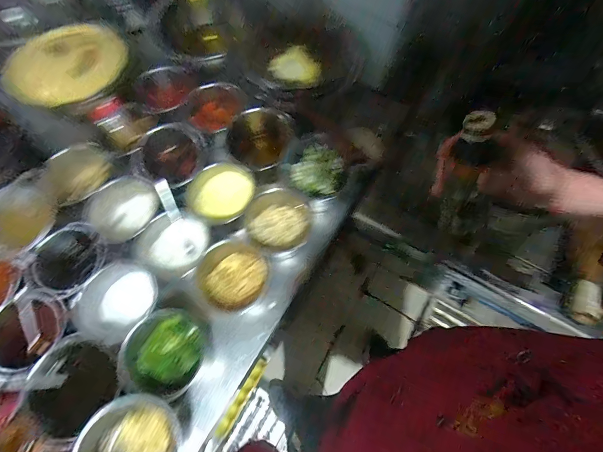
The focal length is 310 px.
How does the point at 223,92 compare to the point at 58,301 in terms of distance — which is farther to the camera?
the point at 223,92

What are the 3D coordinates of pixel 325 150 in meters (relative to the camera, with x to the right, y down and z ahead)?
(0.057, -0.179, 0.729)

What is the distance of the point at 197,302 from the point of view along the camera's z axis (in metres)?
0.67

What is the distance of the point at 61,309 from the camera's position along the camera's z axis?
2.064 ft

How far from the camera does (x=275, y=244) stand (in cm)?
72.7

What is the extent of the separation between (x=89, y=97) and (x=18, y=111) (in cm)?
17.6

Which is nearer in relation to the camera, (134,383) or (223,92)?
(134,383)

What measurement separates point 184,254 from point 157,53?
0.70 metres

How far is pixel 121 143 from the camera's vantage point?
0.81 meters

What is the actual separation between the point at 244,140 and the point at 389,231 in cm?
44.9

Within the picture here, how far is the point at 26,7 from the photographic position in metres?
0.95

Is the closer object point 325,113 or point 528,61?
point 528,61

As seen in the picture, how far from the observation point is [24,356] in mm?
616

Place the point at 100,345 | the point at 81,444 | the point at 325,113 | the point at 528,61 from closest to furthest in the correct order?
1. the point at 528,61
2. the point at 81,444
3. the point at 100,345
4. the point at 325,113

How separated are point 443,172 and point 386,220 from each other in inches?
7.01

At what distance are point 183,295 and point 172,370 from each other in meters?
0.15

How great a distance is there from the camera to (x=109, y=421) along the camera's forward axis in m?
0.57

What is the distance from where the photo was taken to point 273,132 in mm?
783

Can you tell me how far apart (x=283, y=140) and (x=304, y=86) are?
14.1 centimetres

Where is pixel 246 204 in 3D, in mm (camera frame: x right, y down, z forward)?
(-133, -51, 739)

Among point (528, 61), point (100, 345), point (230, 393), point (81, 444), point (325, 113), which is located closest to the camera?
point (528, 61)

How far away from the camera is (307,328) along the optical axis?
48.19 inches

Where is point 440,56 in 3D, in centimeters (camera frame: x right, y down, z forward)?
(21.9, -26.8, 48.5)
